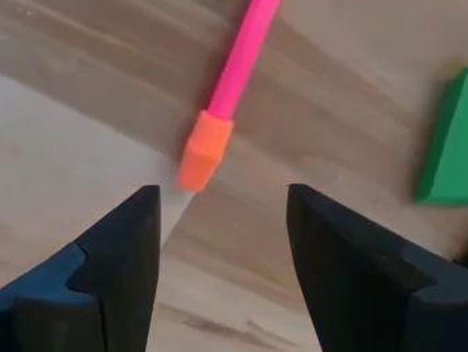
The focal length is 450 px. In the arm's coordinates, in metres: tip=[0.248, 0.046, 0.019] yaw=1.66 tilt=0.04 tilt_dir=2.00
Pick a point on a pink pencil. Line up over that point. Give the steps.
Pink pencil: at (211, 133)
Going straight down, the gripper lands at: (220, 160)
Error right in the image: about -0.002 m
Error up in the image: about 0.008 m
Image right, in the arm's axes = (cos(yaw), sin(yaw)) = (cos(1.66), sin(1.66)) = (-0.089, 0.996)
Image up, in the arm's axes = (-sin(yaw), cos(yaw)) = (-0.996, -0.089)
Move = error right * image right + error up * image up = -0.002 * (-0.089, 0.996) + 0.008 * (-0.996, -0.089) = (-0.008, -0.003) m
Target = tip + move = (0.248, 0.046) + (-0.008, -0.003) = (0.240, 0.043) m
Length of the move = sqrt((-0.008)^2 + (-0.003)^2) = 0.009 m
Already lined up (within 0.02 m)? 0.009 < 0.02, so yes
